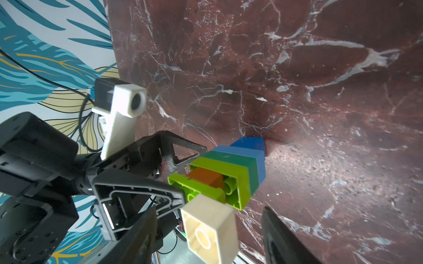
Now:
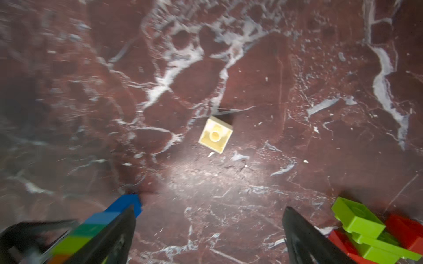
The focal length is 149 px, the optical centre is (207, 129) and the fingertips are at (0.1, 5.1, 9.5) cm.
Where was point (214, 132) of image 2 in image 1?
out of view
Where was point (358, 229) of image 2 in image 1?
out of view
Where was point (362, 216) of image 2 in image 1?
out of view
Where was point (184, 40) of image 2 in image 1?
out of view
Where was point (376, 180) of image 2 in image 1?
out of view
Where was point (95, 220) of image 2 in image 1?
[225, 150]
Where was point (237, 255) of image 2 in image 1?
out of view
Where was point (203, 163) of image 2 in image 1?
out of view
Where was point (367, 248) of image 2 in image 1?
out of view
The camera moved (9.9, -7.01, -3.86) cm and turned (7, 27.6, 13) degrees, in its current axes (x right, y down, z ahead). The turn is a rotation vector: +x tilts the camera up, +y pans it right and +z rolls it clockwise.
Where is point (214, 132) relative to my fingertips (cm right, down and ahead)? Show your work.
In image 1: out of view, so can't triangulate
Estimated depth ~ 18.1 cm
Right of the camera = (x - centre x) * depth / focal length = (214 - 207) * 18.1 / 149 = 0.9 cm
Down from the camera = (y - centre y) * depth / focal length = (132 - 129) * 18.1 / 149 = 0.4 cm
Offset = (right, down, depth) - fingertips = (0.9, 0.4, 18.1) - (0.1, 5.1, 9.5) = (0.8, -4.7, 8.6) cm
If I closed now, would that point be between the fingertips? no
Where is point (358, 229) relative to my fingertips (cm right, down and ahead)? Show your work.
In image 1: out of view, so can't triangulate
Estimated depth ~ 16.9 cm
Right of the camera ~ 17.2 cm
Down from the camera ~ 10.7 cm
Offset = (right, down, depth) - fingertips = (17.2, 10.7, 16.9) - (0.1, 5.1, 9.5) = (17.1, 5.6, 7.4) cm
If I closed now, would that point be between the fingertips? no
